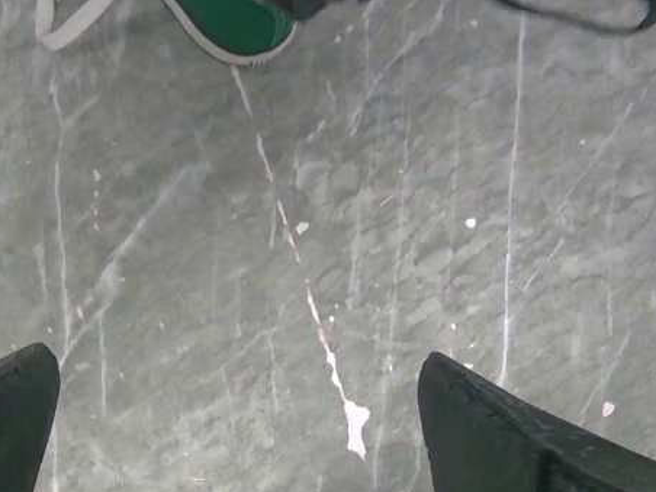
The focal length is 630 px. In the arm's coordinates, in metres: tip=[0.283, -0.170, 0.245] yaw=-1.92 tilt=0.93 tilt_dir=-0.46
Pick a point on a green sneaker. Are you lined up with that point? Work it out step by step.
Green sneaker: at (231, 22)
Going straight down, the gripper lands at: (195, 320)
Offset right in the picture ≈ 0.016 m
Offset up in the picture ≈ 0.167 m
Picture right, in the arm's axes = (cos(yaw), sin(yaw)) = (cos(-1.92), sin(-1.92)) = (-0.342, -0.940)
Picture up, in the arm's axes = (-sin(yaw), cos(yaw)) = (0.940, -0.342)
Move = offset right × picture right + offset up × picture up = 0.016 × (-0.342, -0.940) + 0.167 × (0.940, -0.342) = (0.152, -0.072) m
Target = tip + move = (0.283, -0.170) + (0.152, -0.072) = (0.435, -0.242) m
Length of the move = √(0.152² + (-0.072)²) = 0.168 m
Lined up (within 0.02 m)? 0.168 ≥ 0.02, so no
